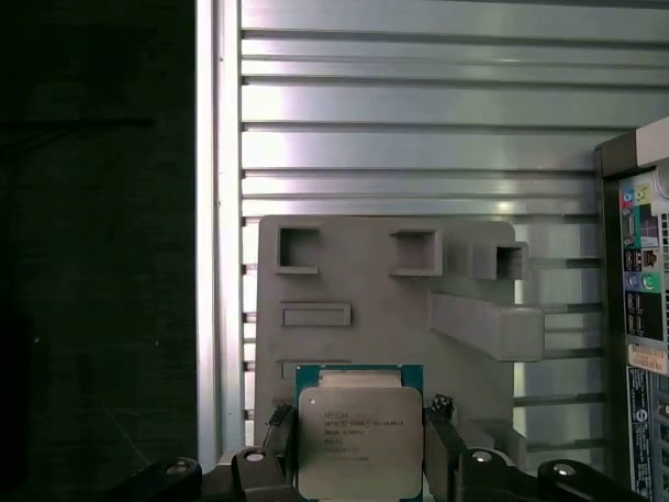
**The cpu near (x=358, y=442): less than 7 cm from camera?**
No

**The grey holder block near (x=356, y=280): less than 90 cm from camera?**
Yes

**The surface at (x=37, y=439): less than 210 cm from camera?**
Yes

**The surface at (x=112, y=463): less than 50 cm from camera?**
No

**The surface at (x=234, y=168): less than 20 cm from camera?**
No

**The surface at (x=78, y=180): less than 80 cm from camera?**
No

